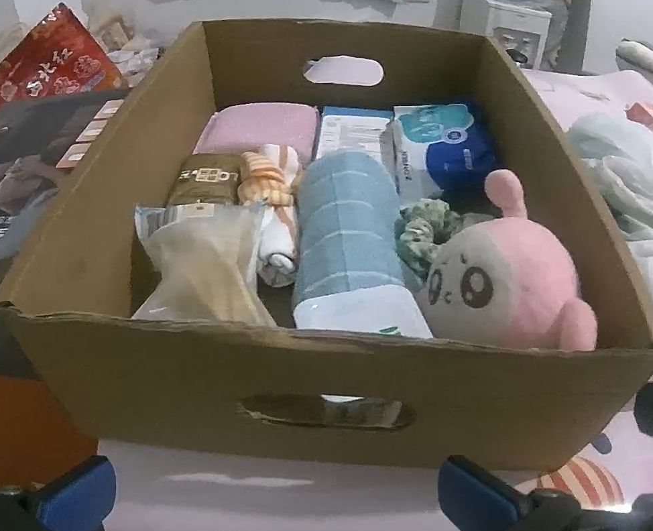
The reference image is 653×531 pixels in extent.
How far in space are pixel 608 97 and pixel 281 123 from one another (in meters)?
0.53

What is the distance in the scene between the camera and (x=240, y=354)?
18.0cm

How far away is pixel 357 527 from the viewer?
0.23 meters

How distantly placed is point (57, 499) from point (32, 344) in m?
0.12

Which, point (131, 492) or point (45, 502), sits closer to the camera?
point (45, 502)

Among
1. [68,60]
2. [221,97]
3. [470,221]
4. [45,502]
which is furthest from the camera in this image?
[68,60]

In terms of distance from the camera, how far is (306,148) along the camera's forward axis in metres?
0.40

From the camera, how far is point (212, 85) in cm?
46.2

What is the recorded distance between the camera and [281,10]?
1713 millimetres

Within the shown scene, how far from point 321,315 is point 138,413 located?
100 mm

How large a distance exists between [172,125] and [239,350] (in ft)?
0.82

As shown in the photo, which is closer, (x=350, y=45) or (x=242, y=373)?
(x=242, y=373)

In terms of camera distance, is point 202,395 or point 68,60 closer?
point 202,395

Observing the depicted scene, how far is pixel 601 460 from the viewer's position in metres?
0.24

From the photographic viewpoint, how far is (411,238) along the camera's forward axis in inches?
12.52

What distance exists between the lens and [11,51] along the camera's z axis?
42.95 inches

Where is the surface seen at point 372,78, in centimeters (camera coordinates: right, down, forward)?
(4.9, -19.2, 48.8)

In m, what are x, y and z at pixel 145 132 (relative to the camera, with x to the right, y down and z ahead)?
(-0.118, -0.092, 0.313)

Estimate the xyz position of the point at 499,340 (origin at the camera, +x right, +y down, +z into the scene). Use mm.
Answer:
(77, 31, 213)

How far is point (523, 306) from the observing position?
207 mm

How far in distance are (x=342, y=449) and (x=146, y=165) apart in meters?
0.22

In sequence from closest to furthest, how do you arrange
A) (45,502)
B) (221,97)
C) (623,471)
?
(45,502)
(623,471)
(221,97)

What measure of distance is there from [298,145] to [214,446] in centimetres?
25.7
